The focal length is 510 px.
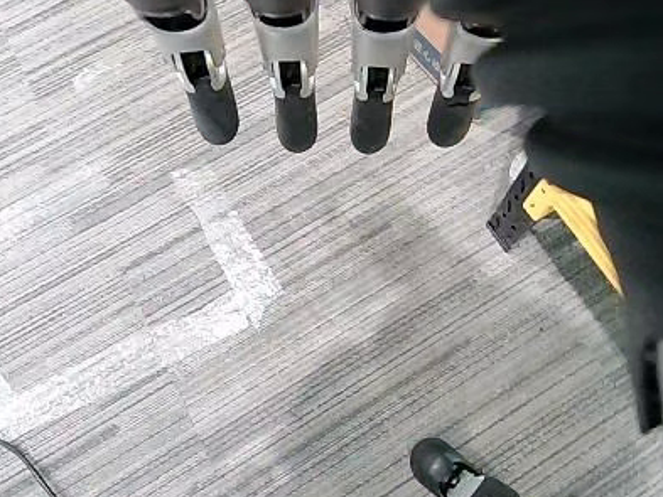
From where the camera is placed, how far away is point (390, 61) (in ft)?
0.545

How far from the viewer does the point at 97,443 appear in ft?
2.202

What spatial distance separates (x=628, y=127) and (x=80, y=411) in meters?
0.752

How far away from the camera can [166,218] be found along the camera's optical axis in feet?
2.476

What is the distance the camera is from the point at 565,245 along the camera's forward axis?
670mm

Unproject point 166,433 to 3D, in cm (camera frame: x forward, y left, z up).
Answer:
(66.5, 20.9, -23.6)

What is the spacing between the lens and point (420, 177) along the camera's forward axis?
73.5 centimetres

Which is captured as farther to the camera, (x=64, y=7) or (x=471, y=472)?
(x=64, y=7)

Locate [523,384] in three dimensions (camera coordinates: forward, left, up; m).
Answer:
(0.623, -0.236, -0.168)

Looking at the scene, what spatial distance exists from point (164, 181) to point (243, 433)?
0.383 m

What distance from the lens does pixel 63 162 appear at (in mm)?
801

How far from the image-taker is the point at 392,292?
68.4cm

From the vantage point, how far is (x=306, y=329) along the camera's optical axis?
681mm

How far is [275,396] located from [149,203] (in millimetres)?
343

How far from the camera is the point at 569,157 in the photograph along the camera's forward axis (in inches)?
3.23

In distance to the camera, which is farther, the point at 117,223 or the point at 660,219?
the point at 117,223

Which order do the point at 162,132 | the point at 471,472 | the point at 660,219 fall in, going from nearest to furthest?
the point at 660,219
the point at 471,472
the point at 162,132

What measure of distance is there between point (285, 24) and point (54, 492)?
0.718 metres

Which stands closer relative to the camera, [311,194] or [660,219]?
[660,219]

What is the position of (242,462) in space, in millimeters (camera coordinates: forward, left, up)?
(635, 107, -261)

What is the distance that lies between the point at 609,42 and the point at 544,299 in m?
0.648

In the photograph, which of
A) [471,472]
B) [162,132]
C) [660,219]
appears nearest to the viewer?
[660,219]

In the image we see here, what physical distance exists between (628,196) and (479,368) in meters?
0.598
